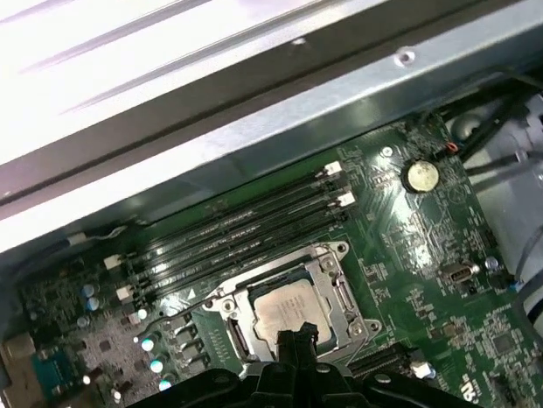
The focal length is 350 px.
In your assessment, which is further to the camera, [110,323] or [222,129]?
[110,323]

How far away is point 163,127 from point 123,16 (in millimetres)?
226

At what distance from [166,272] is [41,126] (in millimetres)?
142

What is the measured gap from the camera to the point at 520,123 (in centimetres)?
24.7

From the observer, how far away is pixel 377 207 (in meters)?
0.229

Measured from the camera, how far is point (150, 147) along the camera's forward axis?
80 millimetres

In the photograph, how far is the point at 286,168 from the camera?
222 millimetres

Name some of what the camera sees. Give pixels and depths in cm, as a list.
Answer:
- cpu [285,307]: 21.9 cm
- coin battery [420,175]: 22.3 cm

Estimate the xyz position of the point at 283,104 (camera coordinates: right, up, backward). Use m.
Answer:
(0.003, 0.023, -0.079)

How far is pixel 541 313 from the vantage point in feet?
0.744

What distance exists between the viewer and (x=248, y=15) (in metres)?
0.251

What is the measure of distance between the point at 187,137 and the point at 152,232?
0.165m

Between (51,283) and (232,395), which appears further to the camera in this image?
(51,283)

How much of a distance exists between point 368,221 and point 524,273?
0.393 feet

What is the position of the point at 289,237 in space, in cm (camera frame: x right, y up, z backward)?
(1.2, -2.2, -22.6)

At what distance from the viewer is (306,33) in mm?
79

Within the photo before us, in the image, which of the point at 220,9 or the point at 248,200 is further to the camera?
the point at 220,9

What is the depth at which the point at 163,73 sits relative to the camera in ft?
0.821
